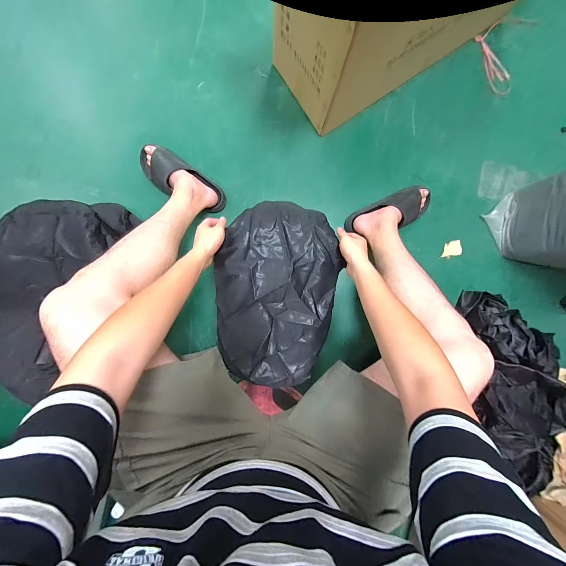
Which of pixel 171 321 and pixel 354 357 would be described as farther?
pixel 354 357

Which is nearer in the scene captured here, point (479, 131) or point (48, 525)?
point (48, 525)

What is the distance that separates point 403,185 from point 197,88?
76.5 cm

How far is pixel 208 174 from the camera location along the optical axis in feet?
2.799

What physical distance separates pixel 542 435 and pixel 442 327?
2.432 ft

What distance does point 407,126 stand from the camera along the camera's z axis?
885mm

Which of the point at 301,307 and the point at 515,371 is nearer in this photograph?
the point at 301,307

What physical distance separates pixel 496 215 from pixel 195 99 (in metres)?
1.102

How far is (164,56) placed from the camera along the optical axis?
82.8 centimetres

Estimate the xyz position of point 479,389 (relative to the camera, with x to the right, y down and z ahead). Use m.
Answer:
(0.368, 0.200, 0.470)

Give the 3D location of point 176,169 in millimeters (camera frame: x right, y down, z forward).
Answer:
(-319, -340, 750)

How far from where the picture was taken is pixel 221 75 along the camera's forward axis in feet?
2.762

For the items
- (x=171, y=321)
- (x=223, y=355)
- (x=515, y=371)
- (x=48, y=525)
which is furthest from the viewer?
(x=515, y=371)

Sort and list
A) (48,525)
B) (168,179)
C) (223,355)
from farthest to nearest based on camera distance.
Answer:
(168,179), (223,355), (48,525)

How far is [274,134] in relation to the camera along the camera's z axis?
2.819 feet

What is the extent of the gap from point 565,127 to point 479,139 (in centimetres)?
28.5

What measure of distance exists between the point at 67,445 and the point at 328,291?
522 millimetres

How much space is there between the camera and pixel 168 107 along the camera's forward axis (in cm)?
82.7

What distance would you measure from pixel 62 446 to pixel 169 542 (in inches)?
5.10

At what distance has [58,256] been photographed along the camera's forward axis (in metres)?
0.629

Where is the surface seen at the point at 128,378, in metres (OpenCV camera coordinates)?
(-0.208, 0.128, 0.337)

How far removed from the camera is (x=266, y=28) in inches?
32.59

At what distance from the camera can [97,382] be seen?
305mm
